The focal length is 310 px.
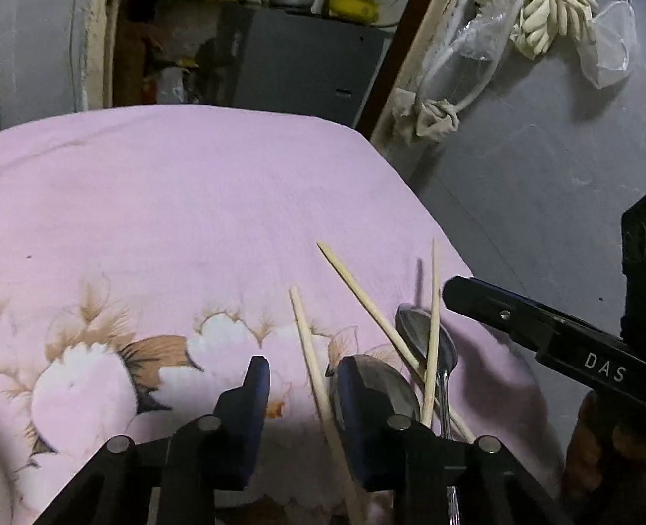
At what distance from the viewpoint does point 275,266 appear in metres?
0.17

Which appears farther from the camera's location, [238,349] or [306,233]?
[306,233]

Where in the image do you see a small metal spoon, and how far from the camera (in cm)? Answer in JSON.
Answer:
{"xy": [422, 334], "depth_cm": 16.2}

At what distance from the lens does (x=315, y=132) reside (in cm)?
30.8

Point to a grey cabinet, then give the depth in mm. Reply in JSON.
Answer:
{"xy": [298, 62], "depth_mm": 840}

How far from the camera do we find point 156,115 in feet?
0.78

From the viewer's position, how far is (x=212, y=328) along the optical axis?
0.415 ft

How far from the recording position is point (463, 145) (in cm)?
68.9

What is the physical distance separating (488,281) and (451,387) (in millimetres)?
612

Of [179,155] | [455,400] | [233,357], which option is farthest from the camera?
[179,155]

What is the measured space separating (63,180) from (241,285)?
0.15 m

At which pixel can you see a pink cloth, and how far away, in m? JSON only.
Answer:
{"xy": [160, 215], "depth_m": 0.159}

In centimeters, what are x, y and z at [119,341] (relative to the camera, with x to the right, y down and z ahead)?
(-8.4, 3.1, 10.3)

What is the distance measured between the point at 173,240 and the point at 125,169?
80 mm

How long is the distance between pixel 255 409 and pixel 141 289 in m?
0.08

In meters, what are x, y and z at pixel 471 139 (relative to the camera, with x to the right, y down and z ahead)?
(0.376, -0.313, 0.661)

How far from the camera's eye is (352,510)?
0.09m

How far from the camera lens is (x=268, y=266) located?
16.3cm

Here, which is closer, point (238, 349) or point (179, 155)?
point (238, 349)

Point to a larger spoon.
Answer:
[390, 386]

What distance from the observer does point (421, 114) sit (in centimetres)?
59.5
